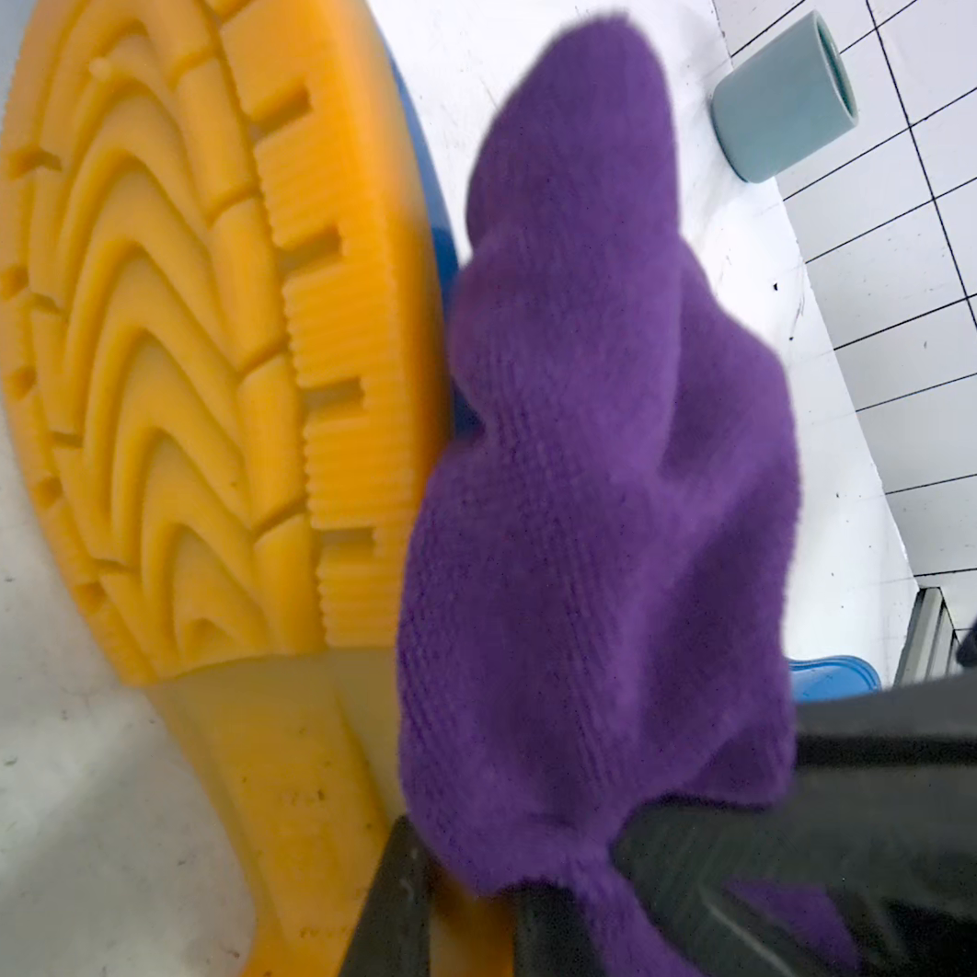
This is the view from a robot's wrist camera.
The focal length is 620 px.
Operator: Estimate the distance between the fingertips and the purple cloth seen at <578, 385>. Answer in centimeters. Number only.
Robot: 7.1
